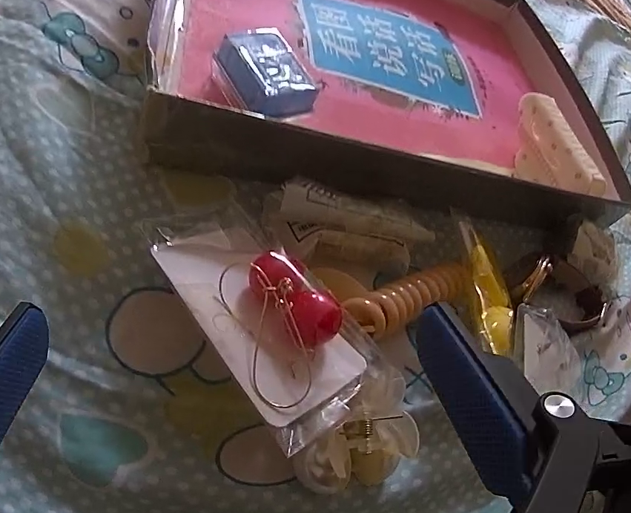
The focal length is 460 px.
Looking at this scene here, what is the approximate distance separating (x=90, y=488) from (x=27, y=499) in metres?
0.02

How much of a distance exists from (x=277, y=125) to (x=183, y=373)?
3.51 inches

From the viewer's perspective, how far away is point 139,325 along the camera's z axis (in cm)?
14.2

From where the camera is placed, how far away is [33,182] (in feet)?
0.46

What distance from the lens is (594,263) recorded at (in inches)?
9.26

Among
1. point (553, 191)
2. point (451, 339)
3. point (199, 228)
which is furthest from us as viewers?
point (553, 191)

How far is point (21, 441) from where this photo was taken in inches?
4.51

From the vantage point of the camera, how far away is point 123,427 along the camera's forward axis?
13.0 centimetres

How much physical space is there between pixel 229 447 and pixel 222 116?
0.364ft

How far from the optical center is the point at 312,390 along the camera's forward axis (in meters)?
0.13

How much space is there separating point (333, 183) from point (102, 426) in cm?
12.6

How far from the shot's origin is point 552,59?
320 millimetres

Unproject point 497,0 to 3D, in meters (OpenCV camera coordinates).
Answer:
(0.176, -0.219, 0.345)

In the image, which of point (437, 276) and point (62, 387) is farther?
point (437, 276)

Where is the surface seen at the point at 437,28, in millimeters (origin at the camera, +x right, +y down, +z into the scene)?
(98, -164, 305)

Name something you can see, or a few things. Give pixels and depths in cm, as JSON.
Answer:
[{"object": "pink book", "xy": [245, 9], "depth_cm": 23.0}, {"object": "cream hair clip", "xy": [557, 146], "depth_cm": 23.9}, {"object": "shallow dark box", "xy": [379, 165], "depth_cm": 17.4}, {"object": "small blue case", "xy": [265, 73], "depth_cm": 17.6}]

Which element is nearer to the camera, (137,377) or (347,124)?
(137,377)

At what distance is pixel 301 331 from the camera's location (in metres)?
0.13
